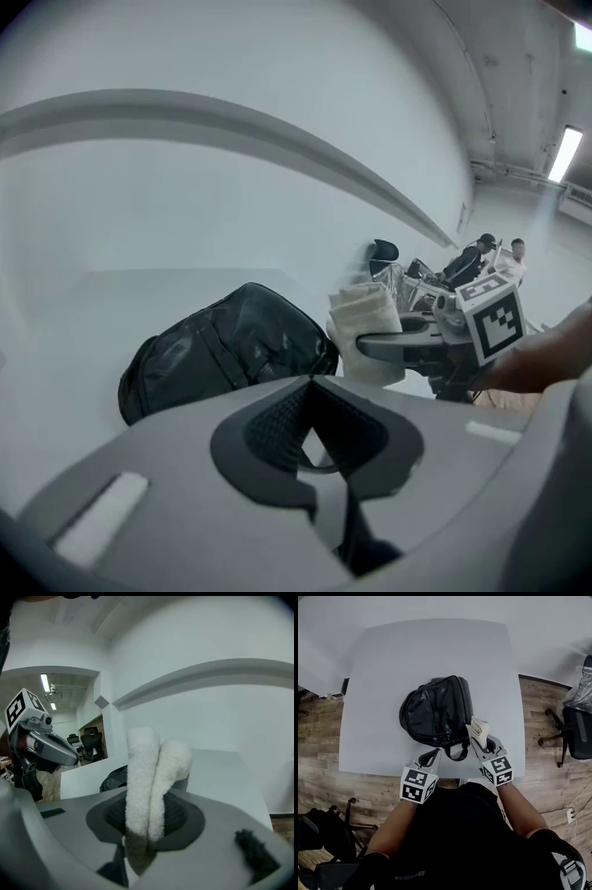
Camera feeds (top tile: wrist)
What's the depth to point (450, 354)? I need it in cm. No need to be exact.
I'd estimate 14 centimeters.

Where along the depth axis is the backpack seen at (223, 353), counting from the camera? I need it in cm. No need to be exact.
Looks like 27 centimeters.

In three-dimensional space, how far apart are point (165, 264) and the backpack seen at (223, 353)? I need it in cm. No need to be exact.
~73 centimeters

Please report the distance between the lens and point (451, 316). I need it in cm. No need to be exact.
15 centimeters, roughly.

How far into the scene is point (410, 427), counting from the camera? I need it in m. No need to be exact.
Approximately 0.05 meters.

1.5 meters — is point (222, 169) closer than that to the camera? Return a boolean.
True

